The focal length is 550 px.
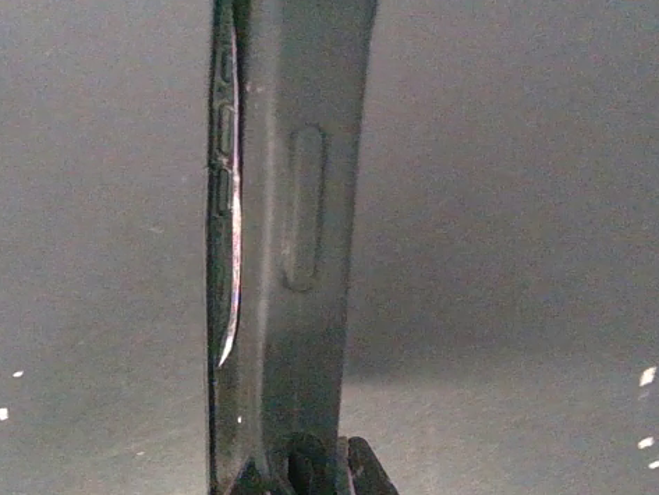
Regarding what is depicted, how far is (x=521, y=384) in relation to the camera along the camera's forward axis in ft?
0.609

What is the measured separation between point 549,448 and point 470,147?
10.8 cm

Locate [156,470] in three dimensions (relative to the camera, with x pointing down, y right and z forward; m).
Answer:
(0.085, -0.066, 0.199)

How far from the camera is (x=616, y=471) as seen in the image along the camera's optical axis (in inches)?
6.89

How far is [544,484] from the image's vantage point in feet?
0.582

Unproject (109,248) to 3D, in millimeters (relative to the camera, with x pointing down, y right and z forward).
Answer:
(1, -92, 223)

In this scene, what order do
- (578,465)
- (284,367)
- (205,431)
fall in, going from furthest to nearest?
(205,431)
(578,465)
(284,367)

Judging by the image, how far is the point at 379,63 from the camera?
0.726 ft

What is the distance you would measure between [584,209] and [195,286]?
0.145 metres

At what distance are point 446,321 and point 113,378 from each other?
13.1cm

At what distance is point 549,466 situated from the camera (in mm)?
178

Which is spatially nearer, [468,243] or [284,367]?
[284,367]

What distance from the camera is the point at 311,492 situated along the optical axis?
0.212 feet

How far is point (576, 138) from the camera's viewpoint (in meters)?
0.201

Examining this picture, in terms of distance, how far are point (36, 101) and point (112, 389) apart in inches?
5.48

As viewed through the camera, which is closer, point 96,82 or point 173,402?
point 173,402

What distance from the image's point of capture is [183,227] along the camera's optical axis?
0.220 metres

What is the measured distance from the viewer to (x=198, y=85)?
233 mm

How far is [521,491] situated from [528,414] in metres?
0.025

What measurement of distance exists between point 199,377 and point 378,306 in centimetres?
7.3

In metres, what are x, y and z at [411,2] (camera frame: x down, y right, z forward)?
(-0.097, 0.032, 0.225)

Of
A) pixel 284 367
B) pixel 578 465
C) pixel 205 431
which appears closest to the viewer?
pixel 284 367

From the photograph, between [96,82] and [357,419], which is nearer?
[357,419]
